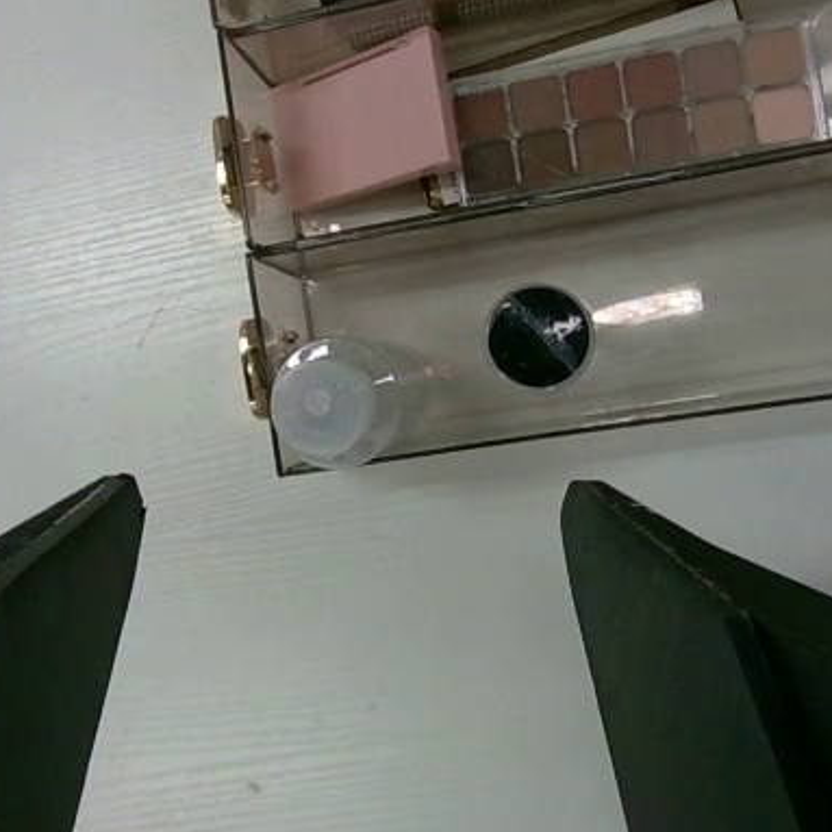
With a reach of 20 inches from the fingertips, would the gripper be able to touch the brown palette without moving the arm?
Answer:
Yes.
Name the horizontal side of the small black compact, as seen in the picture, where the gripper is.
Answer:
left
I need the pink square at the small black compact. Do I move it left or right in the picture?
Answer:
right
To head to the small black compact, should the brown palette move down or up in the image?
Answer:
down
